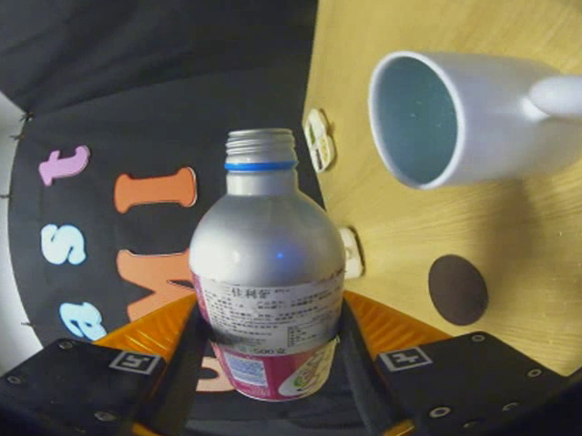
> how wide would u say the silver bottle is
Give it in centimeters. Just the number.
5.9
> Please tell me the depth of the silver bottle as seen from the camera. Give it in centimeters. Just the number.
9.6
